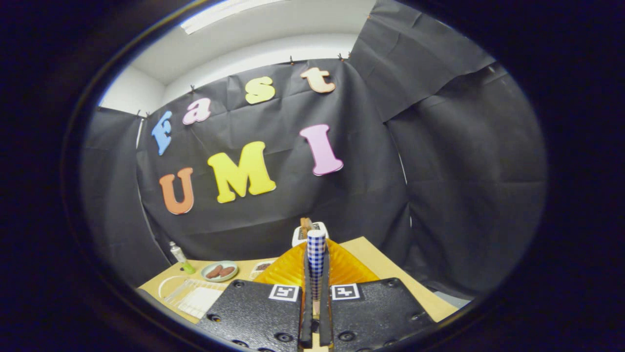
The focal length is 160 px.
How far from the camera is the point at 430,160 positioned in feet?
1.903

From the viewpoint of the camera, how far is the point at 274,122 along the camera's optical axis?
82.8cm

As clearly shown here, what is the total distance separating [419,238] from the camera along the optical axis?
2.467ft

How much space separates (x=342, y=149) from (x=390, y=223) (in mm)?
597

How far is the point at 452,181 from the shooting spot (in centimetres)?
47.4

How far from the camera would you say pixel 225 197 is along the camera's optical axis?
2.442 ft

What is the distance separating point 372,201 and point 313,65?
119.0 cm

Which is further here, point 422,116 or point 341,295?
point 422,116

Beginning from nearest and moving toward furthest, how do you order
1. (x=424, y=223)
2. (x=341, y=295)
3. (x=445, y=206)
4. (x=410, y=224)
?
(x=341, y=295) < (x=445, y=206) < (x=424, y=223) < (x=410, y=224)

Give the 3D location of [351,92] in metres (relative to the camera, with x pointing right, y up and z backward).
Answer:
(0.231, 0.659, -0.875)

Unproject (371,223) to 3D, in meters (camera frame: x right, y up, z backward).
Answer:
(0.322, -0.291, -0.865)

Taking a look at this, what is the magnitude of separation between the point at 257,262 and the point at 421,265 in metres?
1.003

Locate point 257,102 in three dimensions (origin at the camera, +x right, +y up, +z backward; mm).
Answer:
(-373, 548, -809)

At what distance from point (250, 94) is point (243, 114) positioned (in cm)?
17.3

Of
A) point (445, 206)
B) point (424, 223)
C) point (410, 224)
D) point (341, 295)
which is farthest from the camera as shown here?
point (410, 224)

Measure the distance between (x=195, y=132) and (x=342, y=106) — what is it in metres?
0.942

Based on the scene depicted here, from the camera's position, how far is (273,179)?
80.8 cm

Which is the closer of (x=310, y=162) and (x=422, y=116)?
(x=422, y=116)

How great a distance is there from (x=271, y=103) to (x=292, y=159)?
42.8 cm

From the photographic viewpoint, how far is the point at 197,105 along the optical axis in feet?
2.362

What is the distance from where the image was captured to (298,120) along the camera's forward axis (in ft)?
2.788

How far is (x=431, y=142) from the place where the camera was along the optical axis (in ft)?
1.763

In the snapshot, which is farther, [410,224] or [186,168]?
[410,224]
